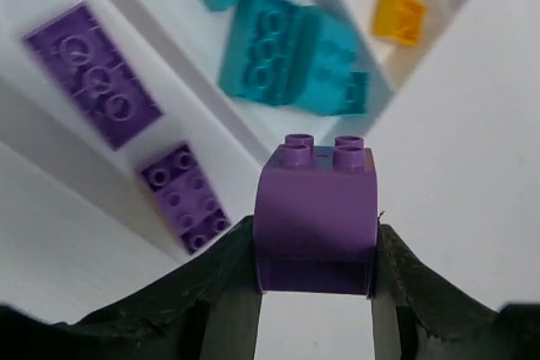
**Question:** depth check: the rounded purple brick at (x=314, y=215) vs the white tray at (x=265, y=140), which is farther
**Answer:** the white tray

